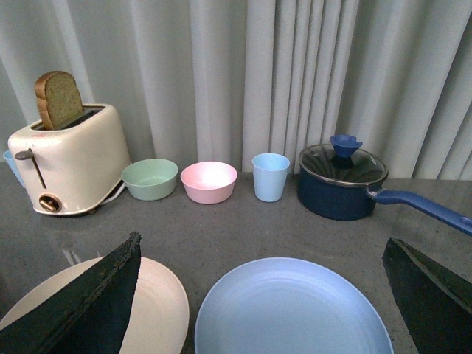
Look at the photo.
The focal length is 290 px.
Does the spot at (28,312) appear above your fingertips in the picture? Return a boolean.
False.

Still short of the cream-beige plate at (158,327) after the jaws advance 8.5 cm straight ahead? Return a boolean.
true

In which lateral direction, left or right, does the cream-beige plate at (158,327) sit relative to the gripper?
I'm going with left.

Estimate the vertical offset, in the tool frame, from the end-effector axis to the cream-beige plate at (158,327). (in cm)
Shift 26.8 cm down.

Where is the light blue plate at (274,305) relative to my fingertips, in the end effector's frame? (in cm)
Move the gripper 4.3 cm to the right, 27.2 cm down and 18.0 cm forward.

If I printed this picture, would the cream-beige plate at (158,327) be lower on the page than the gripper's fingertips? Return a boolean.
True.

